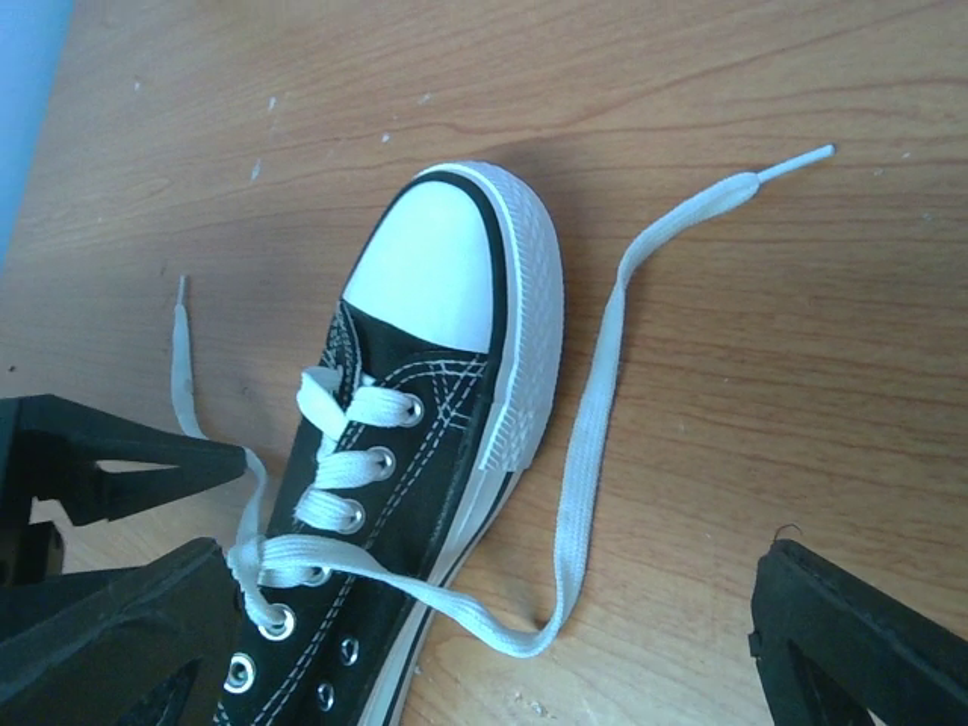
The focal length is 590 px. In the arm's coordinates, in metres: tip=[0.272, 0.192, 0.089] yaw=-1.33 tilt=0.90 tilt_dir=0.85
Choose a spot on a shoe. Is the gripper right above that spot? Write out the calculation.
Shoe: pixel (425, 401)
Spot straight below the gripper: (667, 551)
Gap right in the picture ≈ -0.051 m
Gap up in the picture ≈ 0.039 m
Picture right, in the arm's axes = (cos(yaw), sin(yaw)) = (cos(-1.33), sin(-1.33)) = (0.238, -0.971)
Picture up, in the arm's axes = (-sin(yaw), cos(yaw)) = (0.971, 0.238)
Move = gap right · picture right + gap up · picture up = -0.051 · (0.238, -0.971) + 0.039 · (0.971, 0.238) = (0.026, 0.059) m
Target = tip + move = (0.272, 0.192) + (0.026, 0.059) = (0.298, 0.251) m
Length of the move = √(0.026² + 0.059²) = 0.064 m
Lined up (within 0.02 m)? 0.064 ≥ 0.02, so no
